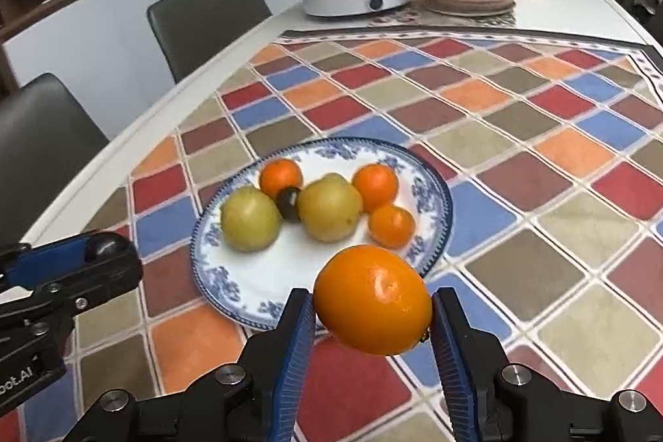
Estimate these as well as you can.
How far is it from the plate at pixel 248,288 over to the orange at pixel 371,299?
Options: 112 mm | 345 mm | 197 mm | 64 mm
197 mm
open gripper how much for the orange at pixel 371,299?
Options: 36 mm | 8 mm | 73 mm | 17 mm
36 mm
